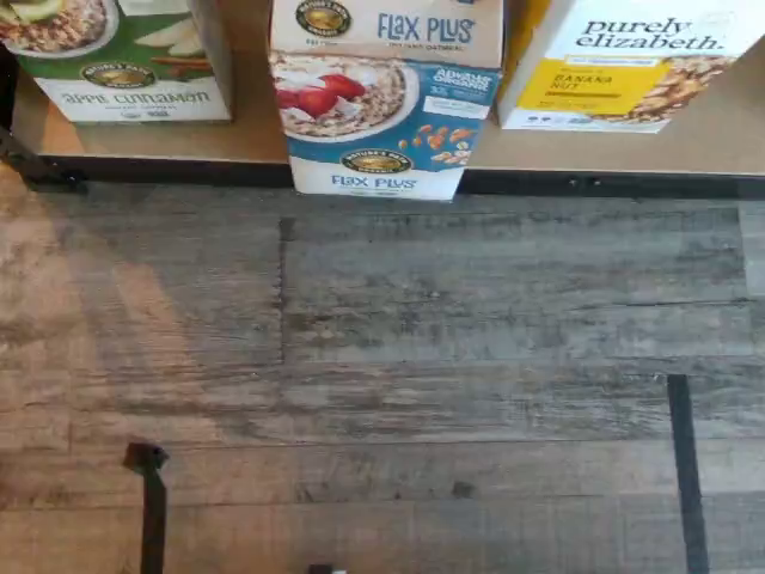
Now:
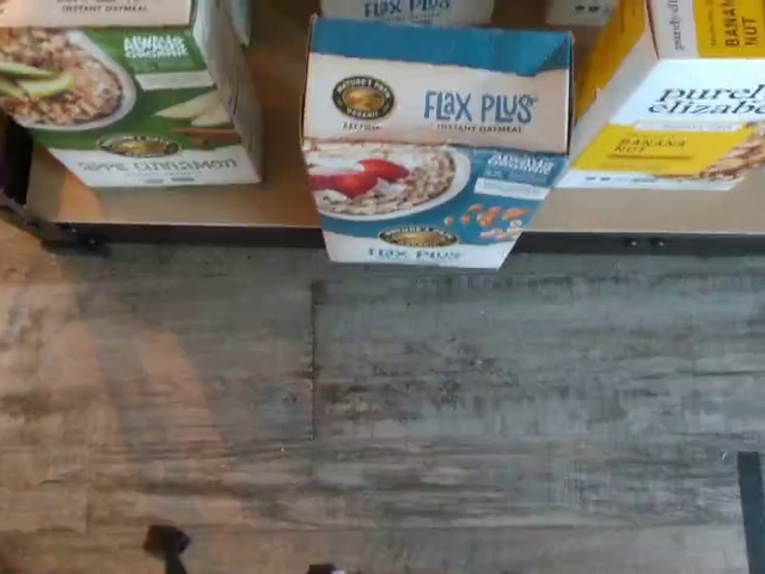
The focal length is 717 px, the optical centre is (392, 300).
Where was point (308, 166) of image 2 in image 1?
[275, 80]
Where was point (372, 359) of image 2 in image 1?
[336, 291]
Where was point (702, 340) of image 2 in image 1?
[636, 274]
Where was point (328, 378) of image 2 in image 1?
[295, 308]
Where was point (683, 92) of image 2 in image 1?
[604, 25]
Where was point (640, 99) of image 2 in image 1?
[568, 32]
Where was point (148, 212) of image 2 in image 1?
[127, 146]
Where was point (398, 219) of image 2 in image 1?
[357, 141]
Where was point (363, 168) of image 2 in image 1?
[325, 83]
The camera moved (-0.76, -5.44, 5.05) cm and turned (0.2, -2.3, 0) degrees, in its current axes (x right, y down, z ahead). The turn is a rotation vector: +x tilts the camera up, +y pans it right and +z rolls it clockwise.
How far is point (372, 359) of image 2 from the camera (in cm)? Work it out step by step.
In image 1: (336, 291)
Lens distortion: small
Corrected for the turn = (336, 291) rotated by (-0.2, 2.3, 0) degrees = (365, 294)
Shift in y = 294 - 359 = -65 px
Pixels from centre = 294 - 300 = -6 px
Depth = (focal length * move down - pixels from centre * move ahead) / shift = (717 * (-5.44) - (-6) * 5.05) / (-65) = (-3900.48 - (-30.3)) / (-65) = -3870.18 / (-65) = 59.5 cm
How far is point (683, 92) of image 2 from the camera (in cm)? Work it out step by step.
In image 1: (604, 25)
Lens distortion: small
Corrected for the turn = (604, 25) rotated by (-0.2, 2.3, 0) degrees = (635, 24)
Shift in y = 24 - 92 = -68 px
Pixels from centre = 24 - 300 = -276 px
Depth = (focal length * move down - pixels from centre * move ahead) / shift = (717 * (-5.44) - (-276) * 5.05) / (-68) = (-3900.48 - (-1393.8)) / (-68) = -2506.68 / (-68) = 36.9 cm
